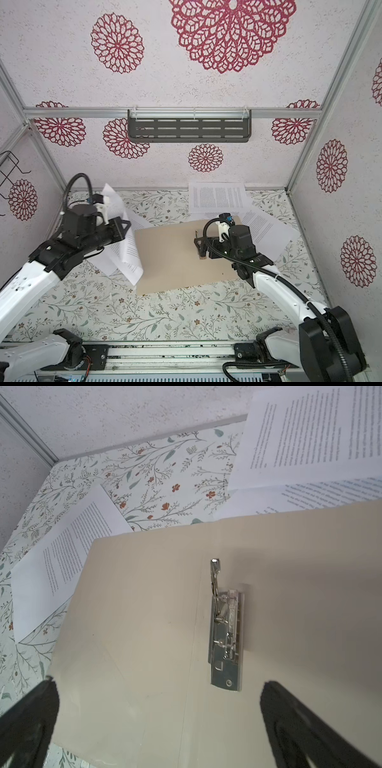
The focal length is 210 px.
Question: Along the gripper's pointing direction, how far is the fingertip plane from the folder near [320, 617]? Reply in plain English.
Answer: The forward distance from the fingertips along the approach axis to the folder near [320, 617] is 0.106 meters.

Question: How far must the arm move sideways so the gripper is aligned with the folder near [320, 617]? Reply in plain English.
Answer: The arm's lateral step to align the jaws with the folder near [320, 617] is 0.160 meters to the right.

